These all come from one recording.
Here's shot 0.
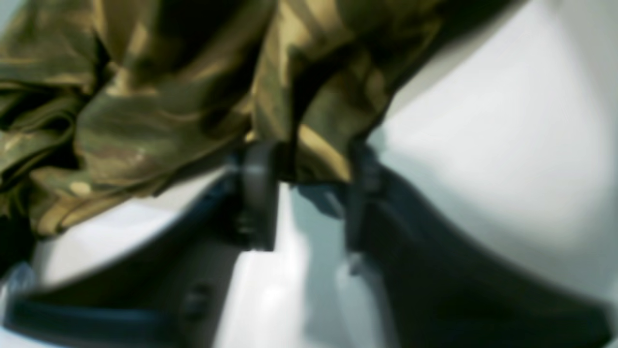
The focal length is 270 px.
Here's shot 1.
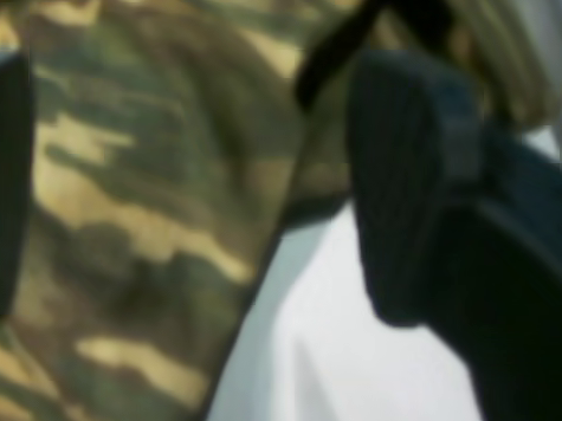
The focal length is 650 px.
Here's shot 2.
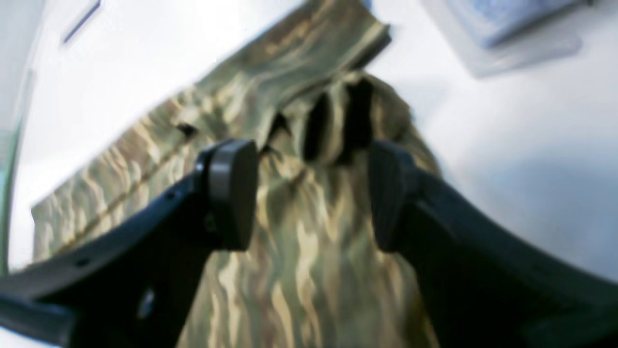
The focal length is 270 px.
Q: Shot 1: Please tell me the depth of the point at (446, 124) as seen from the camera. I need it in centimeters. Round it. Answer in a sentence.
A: I'd estimate 8 cm.
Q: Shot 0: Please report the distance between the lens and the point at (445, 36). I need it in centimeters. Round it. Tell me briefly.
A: About 11 cm.
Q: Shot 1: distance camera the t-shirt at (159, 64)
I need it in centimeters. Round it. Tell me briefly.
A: 22 cm.
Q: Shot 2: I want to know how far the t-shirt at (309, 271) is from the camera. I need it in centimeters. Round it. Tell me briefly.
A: 20 cm from the camera.
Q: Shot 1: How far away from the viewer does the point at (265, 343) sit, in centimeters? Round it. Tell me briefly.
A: Roughly 21 cm from the viewpoint.
